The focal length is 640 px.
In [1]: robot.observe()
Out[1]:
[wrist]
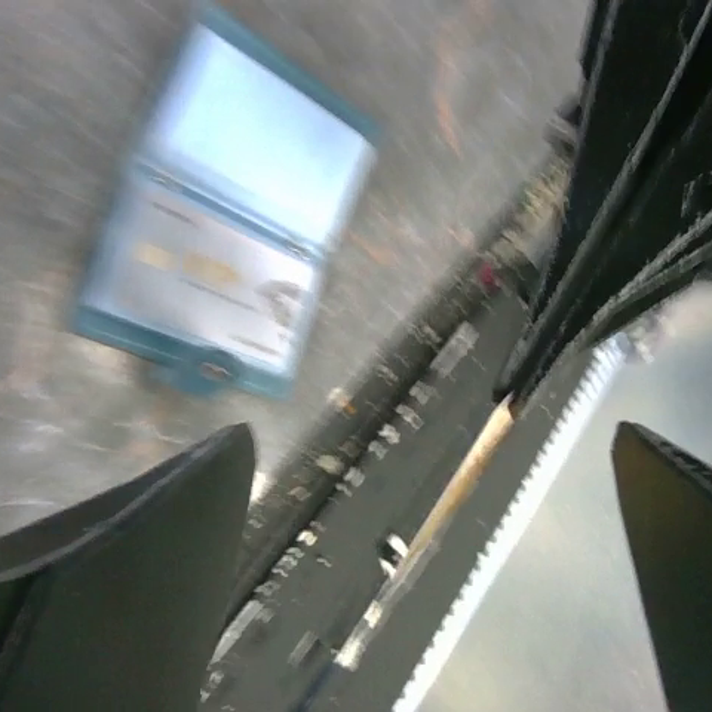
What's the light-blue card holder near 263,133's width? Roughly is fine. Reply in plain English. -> About 4 inches.
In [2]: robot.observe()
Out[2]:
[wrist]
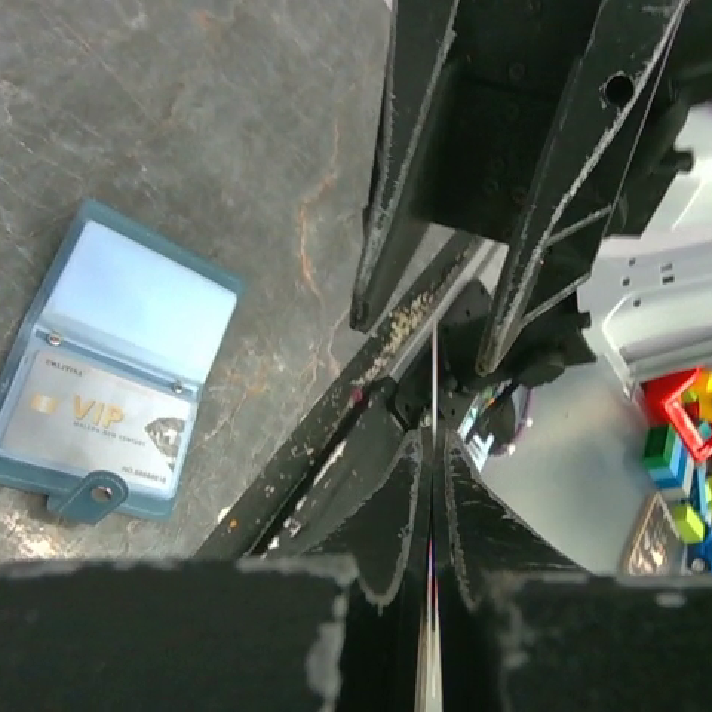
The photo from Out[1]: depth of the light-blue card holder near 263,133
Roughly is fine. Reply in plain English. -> The light-blue card holder near 263,133 sits about 12 inches away.
